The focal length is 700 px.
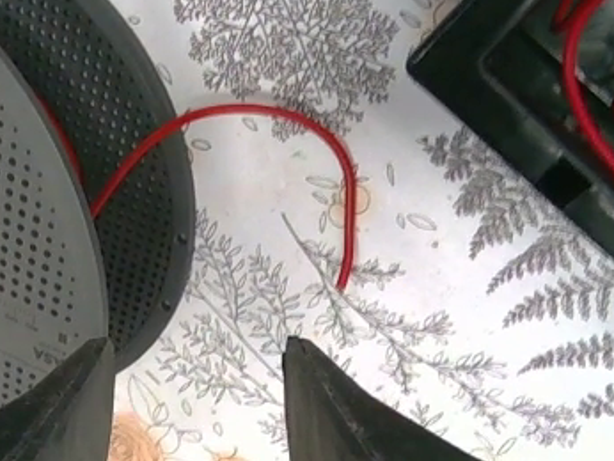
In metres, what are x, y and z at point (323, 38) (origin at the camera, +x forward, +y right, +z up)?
(0.211, 0.004, 0.057)

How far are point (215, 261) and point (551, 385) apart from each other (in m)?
0.119

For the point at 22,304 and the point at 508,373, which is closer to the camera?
the point at 22,304

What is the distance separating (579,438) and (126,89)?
0.189 m

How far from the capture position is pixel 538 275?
0.729 ft

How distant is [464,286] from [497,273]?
0.011 metres

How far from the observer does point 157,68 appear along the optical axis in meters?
0.228

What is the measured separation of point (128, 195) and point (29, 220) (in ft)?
0.218

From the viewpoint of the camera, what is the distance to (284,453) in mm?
277

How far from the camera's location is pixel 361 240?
0.233 m

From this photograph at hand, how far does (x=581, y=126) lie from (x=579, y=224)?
17 millimetres

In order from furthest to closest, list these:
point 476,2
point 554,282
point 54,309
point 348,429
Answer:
point 554,282 > point 54,309 > point 476,2 > point 348,429

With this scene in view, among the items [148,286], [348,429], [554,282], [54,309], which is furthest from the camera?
[148,286]

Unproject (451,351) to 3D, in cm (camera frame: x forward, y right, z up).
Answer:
(24.0, 4.8, -4.1)

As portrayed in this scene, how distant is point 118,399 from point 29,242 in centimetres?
12.8

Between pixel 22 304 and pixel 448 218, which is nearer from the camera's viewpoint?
pixel 22 304

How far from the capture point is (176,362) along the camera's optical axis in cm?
27.4

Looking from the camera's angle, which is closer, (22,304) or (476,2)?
(476,2)

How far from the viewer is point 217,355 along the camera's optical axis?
267mm

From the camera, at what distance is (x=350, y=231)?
0.756ft

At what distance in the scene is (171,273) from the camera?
25.4 cm

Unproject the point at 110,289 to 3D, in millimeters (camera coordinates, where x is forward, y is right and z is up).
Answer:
(266, -77, -23)

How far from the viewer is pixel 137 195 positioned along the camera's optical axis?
0.247m
